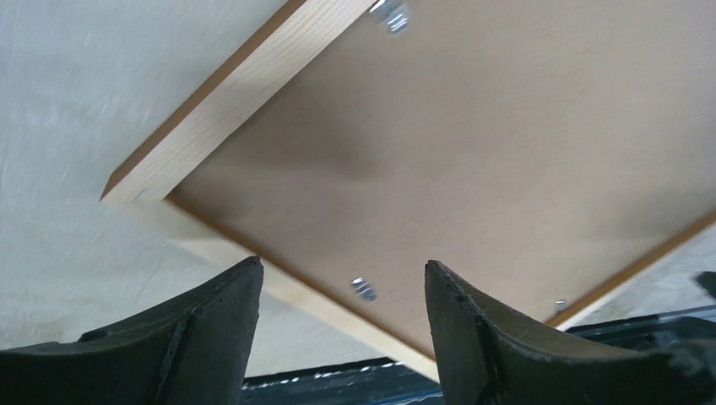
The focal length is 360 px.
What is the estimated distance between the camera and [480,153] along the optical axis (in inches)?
7.87

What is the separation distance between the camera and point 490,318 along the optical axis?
85 mm

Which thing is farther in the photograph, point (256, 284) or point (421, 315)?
point (421, 315)

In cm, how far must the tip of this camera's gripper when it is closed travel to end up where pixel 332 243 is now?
5.8

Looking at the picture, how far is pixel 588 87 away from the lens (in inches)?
7.67

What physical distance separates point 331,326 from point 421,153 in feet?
0.40

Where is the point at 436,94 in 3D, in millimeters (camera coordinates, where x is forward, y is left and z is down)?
(171, -35, -52)

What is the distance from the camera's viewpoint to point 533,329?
0.08 metres

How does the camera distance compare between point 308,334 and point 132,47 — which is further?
point 308,334

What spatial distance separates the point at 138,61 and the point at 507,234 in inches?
8.96

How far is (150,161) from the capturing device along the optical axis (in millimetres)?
141

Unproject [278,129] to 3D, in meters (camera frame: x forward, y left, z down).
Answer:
(0.158, 0.037, -0.033)

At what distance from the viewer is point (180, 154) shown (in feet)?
0.47

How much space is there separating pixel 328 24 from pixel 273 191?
8.0cm

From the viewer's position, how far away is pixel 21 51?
11.7cm

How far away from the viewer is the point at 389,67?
0.16 m

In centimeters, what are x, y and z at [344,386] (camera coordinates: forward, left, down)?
(30.9, 1.6, 15.4)

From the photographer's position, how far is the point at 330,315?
0.739ft

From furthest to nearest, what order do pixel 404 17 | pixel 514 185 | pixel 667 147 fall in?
pixel 667 147, pixel 514 185, pixel 404 17

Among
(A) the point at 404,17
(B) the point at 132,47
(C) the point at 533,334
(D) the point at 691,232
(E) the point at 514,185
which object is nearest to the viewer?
(C) the point at 533,334

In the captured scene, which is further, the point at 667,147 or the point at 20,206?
the point at 667,147

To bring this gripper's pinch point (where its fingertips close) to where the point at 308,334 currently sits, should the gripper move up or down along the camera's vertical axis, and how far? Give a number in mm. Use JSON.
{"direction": "down", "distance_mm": 64}

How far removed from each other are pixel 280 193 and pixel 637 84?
208 millimetres

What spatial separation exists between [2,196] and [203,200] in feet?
0.24

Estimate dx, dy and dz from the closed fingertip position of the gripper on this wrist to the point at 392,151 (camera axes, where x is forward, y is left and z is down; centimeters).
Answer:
(3.3, -2.2, -5.1)

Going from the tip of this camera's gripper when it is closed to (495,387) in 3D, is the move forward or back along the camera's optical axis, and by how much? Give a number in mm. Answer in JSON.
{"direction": "back", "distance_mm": 77}

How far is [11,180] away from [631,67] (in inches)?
11.59
